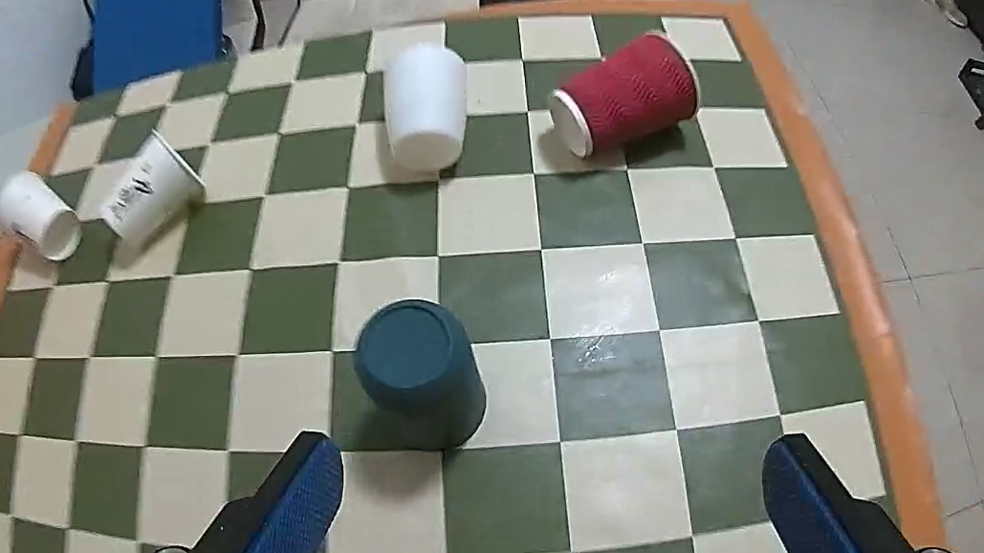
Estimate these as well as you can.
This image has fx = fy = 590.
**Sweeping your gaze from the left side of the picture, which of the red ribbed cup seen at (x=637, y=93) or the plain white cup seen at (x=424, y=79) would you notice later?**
The red ribbed cup

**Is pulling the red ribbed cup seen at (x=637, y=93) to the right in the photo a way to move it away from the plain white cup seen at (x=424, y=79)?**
Yes

